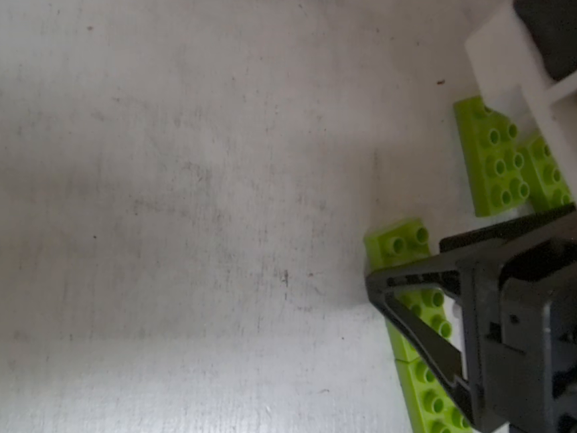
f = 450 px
Prompt: Say which is more distant from the camera: the spot at pixel (309, 157) or the spot at pixel (54, 112).
A) the spot at pixel (54, 112)
B) the spot at pixel (309, 157)
Response: B)

Prompt: How far is the spot at pixel (273, 210) to the spot at pixel (54, 213)?
A) 0.053 meters
B) 0.095 meters
Response: B)

Prompt: How far from the camera would you say the spot at pixel (273, 210) is?
A) 0.364 meters
B) 0.208 meters
C) 0.068 meters
D) 0.119 meters
Response: B)

Prompt: Find the depth of the spot at pixel (376, 24).
A) 0.141 meters
B) 0.771 meters
C) 0.248 meters
D) 0.438 meters
Response: C)

Prompt: How far do you reckon the spot at pixel (28, 97) is from the spot at pixel (54, 112)?
A) 0.010 meters
B) 0.021 meters
Response: A)

Prompt: The spot at pixel (54, 213) is how far from the camera?
A) 0.157 meters
B) 0.088 meters
Response: A)

Prompt: Tell me how far it is between the spot at pixel (309, 157) and the spot at pixel (93, 241).
A) 0.175 meters
B) 0.107 meters
Response: B)

